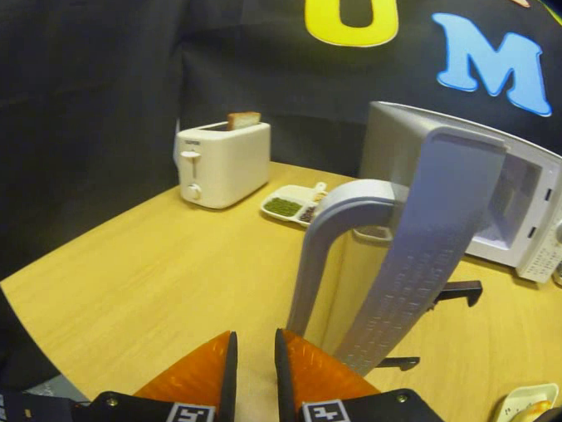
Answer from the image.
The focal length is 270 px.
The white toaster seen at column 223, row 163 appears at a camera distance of 442 mm.
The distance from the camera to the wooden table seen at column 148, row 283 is 324 mm.
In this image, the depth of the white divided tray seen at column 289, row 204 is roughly 514 mm.
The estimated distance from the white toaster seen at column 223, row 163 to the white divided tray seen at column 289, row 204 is 154 mm.
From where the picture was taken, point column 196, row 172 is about 452 mm away.
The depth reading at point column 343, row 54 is 628 mm.
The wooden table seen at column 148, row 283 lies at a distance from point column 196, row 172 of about 231 mm.
